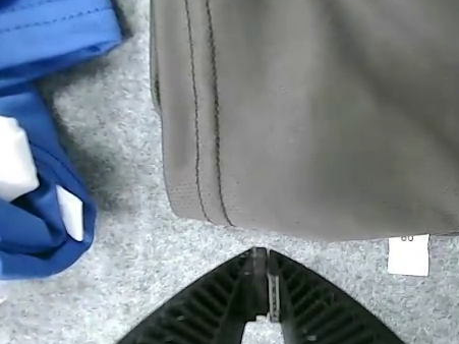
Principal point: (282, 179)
**how far is the small white tag from the camera along each axis (x right, y down, z forward)? give three numbers in mm.**
(50, 29, 182)

